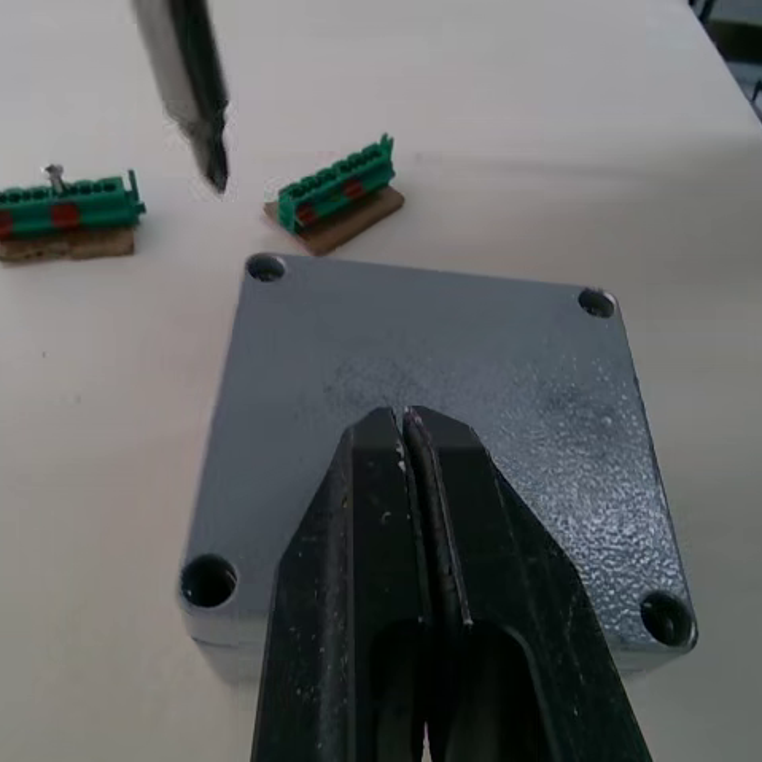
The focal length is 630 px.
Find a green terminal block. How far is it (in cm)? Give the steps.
Location: (314, 198)
Endpoints: (279, 216), (390, 157)
Span in pixels = sqrt((390 - 279)^2 + (216 - 157)^2) = 126 px
Actual span: about 4.3 cm
Distance from the camera = focal length * actual span / span in pixels = 630 * 4.3 / 126 = 21.5 cm
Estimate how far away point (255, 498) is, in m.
0.100
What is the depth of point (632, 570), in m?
0.098
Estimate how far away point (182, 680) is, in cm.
13.0
